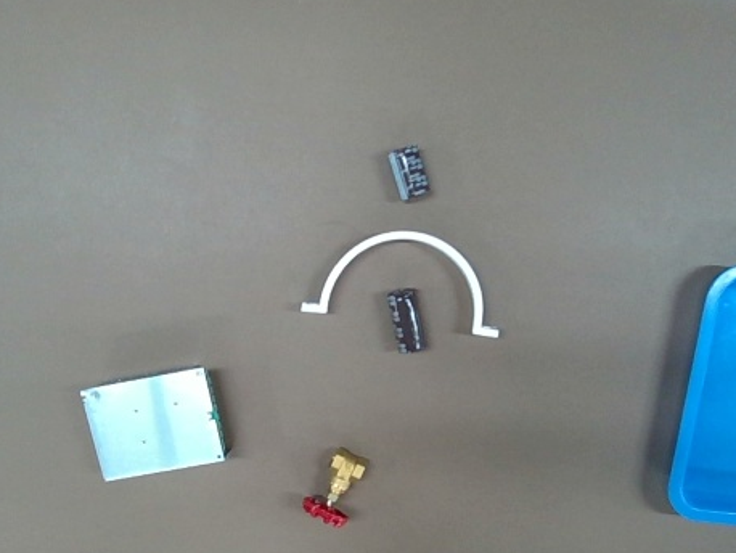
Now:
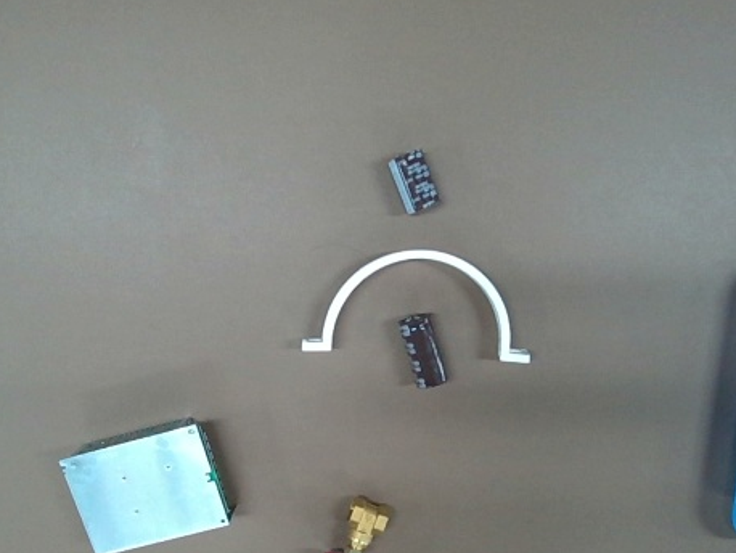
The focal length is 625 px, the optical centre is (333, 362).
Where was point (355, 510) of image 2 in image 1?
[337, 458]
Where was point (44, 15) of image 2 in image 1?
[105, 6]
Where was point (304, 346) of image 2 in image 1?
[303, 308]
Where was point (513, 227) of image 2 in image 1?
[492, 219]
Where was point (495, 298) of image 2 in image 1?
[473, 280]
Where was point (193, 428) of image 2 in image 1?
[201, 371]
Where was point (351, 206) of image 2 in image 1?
[353, 190]
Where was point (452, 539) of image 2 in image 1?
[420, 493]
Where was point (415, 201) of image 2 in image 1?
[408, 189]
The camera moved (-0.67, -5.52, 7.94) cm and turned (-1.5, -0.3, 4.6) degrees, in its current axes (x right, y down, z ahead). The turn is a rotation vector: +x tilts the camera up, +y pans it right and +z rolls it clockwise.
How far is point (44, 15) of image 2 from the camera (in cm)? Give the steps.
Same point in image 1: (105, 6)
Lens distortion: small
Without the rotation = (105, 6) rotated by (1.5, 0.3, -4.6) degrees = (76, 4)
Disparity in x = 76 - 44 = 32 px
Pixels from centre = 76 - 333 = -257 px
Depth = (focal length × move right - pixels from centre × move ahead) / disparity = (625 × (-0.67) - (-257) × 7.94) / 32 = (-418.75 - (-2040.58)) / 32 = 1621.83 / 32 = 50.7 cm
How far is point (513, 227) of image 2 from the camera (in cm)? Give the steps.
Same point in image 1: (492, 219)
Lens distortion: small
Without the rotation = (492, 219) rotated by (1.5, 0.3, -4.6) degrees = (484, 189)
Disparity in y = 189 - 227 = -38 px
Pixels from centre = 189 - 362 = -173 px
Depth = (focal length × move down - pixels from centre × move ahead) / disparity = (625 × (-5.52) - (-173) × 7.94) / (-38) = (-3450 - (-1373.62)) / (-38) = -2076.38 / (-38) = 54.6 cm
